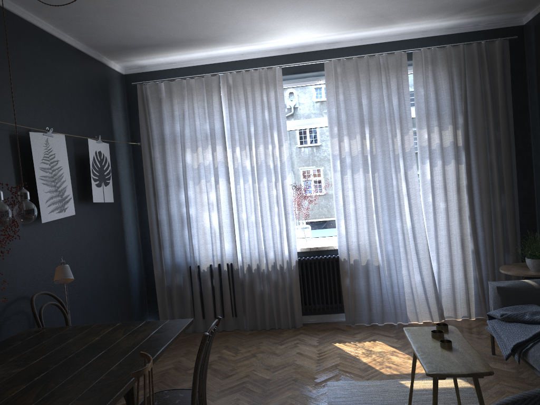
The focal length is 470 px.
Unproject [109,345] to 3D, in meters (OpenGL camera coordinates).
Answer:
(-0.87, -0.74, -2.54)

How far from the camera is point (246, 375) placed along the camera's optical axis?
3833 mm

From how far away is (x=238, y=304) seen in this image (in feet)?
16.7

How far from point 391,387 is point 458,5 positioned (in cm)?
333

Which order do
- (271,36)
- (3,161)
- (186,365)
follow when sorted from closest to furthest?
(3,161) → (186,365) → (271,36)

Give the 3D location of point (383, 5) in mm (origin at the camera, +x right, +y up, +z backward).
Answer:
(978, 1772, -4042)

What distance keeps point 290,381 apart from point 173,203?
2.39 metres

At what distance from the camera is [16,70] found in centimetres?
340

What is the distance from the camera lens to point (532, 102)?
4.74 meters

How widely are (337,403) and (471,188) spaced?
2663mm

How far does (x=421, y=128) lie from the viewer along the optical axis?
15.6 feet

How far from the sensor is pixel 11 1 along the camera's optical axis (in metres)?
3.34

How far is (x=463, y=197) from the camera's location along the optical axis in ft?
15.5

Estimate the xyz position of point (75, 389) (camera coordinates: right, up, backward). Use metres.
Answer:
(-0.82, -0.75, -1.96)

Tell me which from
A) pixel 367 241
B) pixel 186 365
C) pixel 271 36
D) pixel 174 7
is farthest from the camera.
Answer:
pixel 367 241

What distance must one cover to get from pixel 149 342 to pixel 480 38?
14.5 feet

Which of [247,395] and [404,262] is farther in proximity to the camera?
[404,262]

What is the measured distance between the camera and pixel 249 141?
16.2 feet

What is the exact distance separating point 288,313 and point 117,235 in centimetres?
196

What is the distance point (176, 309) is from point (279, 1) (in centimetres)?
330

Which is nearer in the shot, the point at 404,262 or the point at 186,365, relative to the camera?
the point at 186,365

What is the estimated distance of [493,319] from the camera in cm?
353
